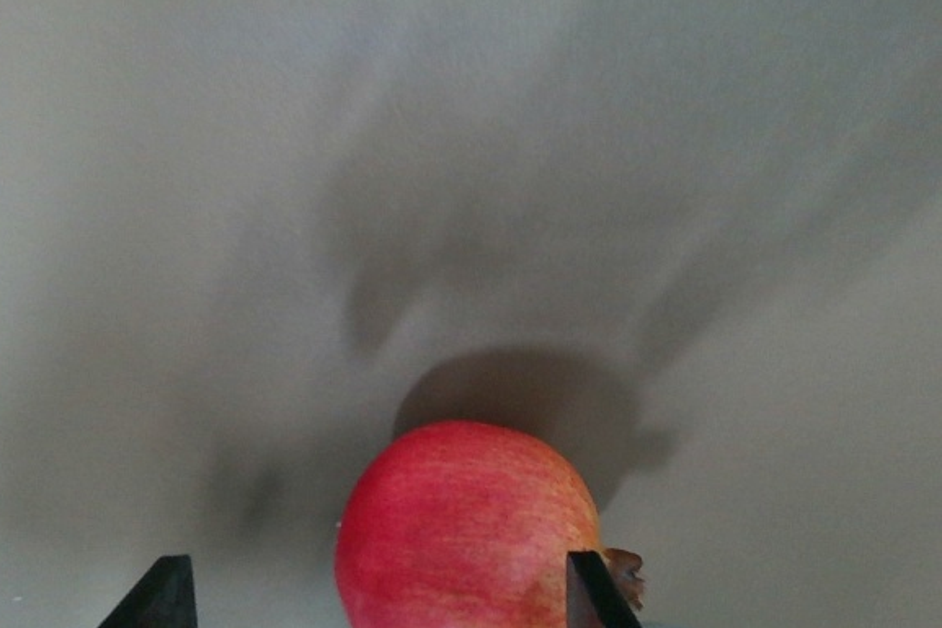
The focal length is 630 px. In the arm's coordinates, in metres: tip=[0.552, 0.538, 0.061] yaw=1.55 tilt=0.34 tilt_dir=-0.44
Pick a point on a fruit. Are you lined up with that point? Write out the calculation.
Fruit: pixel (466, 555)
Where the gripper would land: (381, 565)
Gap right in the picture ≈ 0.022 m
Gap up in the picture ≈ 0.005 m
Picture right, in the arm's axes = (cos(yaw), sin(yaw)) = (cos(1.55), sin(1.55)) = (0.021, 1.000)
Picture up, in the arm's axes = (-sin(yaw), cos(yaw)) = (-1.000, 0.021)
Move = gap right × picture right + gap up × picture up = 0.022 × (0.021, 1.000) + 0.005 × (-1.000, 0.021) = (-0.005, 0.022) m
New position = tip + move = (0.552, 0.538) + (-0.005, 0.022) = (0.547, 0.560) m
Distance to move = √((-0.005)² + 0.022²) = 0.023 m
Lined up (within 0.02 m)? 0.023 ≥ 0.02, so no
